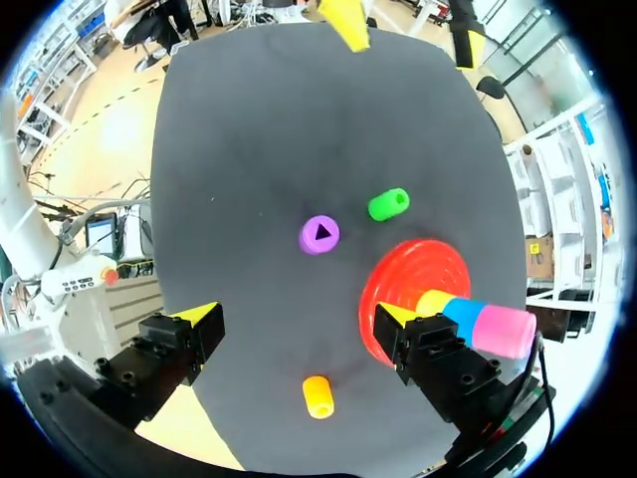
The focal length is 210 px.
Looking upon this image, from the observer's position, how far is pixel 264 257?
0.224m

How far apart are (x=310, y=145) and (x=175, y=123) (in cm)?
20.1

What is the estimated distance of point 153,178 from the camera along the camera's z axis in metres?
0.223

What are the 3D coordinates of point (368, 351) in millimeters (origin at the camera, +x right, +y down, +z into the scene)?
(76, 145, 220)

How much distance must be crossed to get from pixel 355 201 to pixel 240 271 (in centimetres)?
15.2

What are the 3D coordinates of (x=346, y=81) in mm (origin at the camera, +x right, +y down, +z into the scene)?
(63, -234, 259)

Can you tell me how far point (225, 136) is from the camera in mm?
235

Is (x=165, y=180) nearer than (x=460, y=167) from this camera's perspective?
Yes

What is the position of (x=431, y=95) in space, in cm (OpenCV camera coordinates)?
(23.1, -25.3, 27.4)

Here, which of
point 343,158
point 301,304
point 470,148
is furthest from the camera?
point 470,148

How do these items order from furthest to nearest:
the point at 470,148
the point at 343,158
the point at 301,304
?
the point at 470,148 → the point at 343,158 → the point at 301,304

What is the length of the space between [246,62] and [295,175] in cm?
23.3

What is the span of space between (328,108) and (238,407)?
0.428 metres

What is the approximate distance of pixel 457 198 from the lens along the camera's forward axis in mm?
252

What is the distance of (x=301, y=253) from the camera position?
227 millimetres

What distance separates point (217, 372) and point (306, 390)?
0.367 ft

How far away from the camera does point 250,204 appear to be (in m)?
0.229

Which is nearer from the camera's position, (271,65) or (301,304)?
(301,304)

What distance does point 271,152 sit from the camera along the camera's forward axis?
237 millimetres

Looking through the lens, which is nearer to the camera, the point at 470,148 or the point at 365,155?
the point at 365,155

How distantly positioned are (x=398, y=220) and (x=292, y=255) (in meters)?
0.135

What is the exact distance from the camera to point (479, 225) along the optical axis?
9.91 inches

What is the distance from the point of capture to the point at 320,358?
21.6 cm
